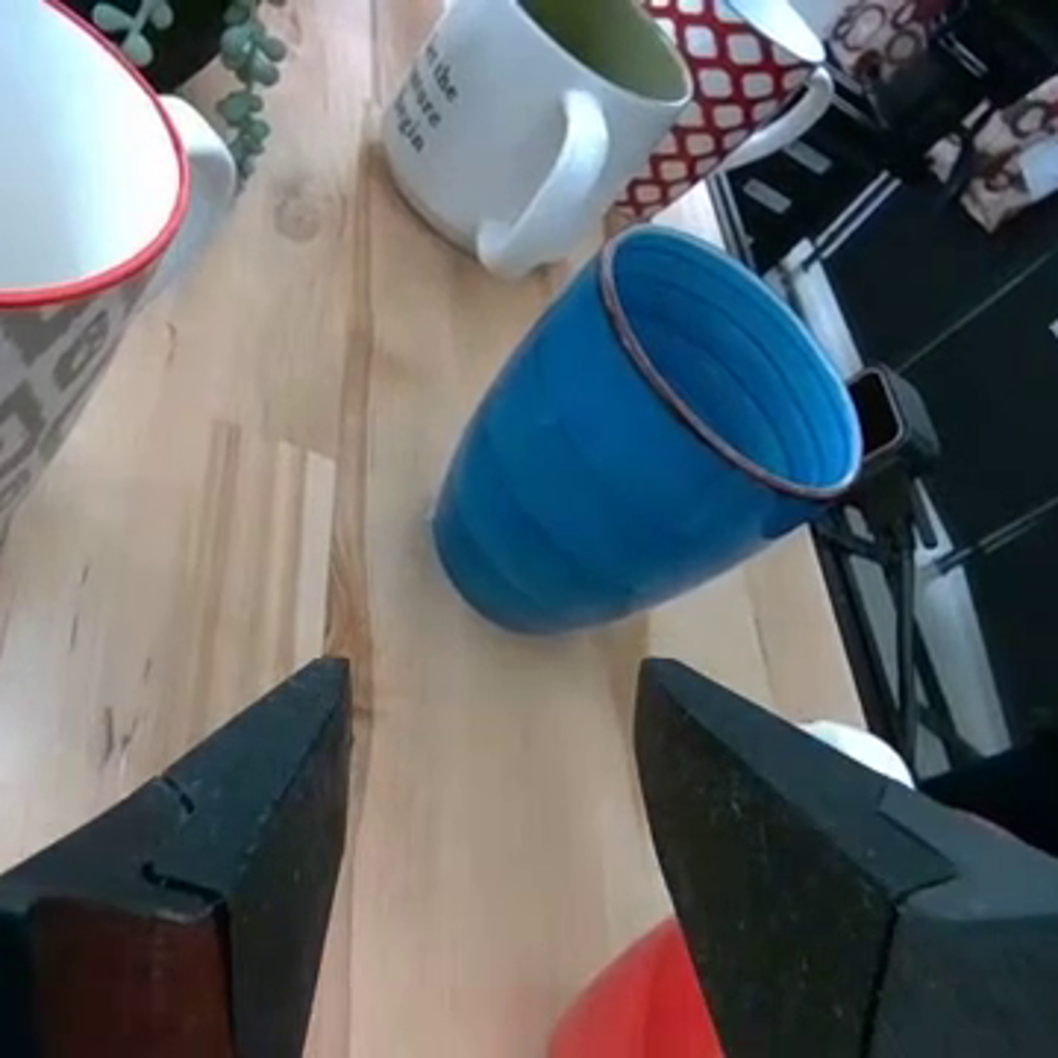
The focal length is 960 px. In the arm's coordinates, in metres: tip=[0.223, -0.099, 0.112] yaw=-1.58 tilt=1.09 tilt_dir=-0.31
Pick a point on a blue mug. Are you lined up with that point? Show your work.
Blue mug: pixel (653, 442)
Going straight down, the gripper lands at: (171, 961)
Gap right in the image ≈ 0.066 m
Gap up in the image ≈ 0.099 m
Image right, in the arm's axes = (cos(yaw), sin(yaw)) = (cos(-1.58), sin(-1.58)) = (-0.009, -1.000)
Image up, in the arm's axes = (-sin(yaw), cos(yaw)) = (1.000, -0.009)
Move = gap right * image right + gap up * image up = 0.066 * (-0.009, -1.000) + 0.099 * (1.000, -0.009) = (0.098, -0.067) m
Goal = tip + move = (0.223, -0.099) + (0.098, -0.067) = (0.321, -0.166) m
Distance to move = sqrt(0.098^2 + (-0.067)^2) = 0.119 m
Lined up (within 0.02 m)? 0.119 >= 0.02, so no
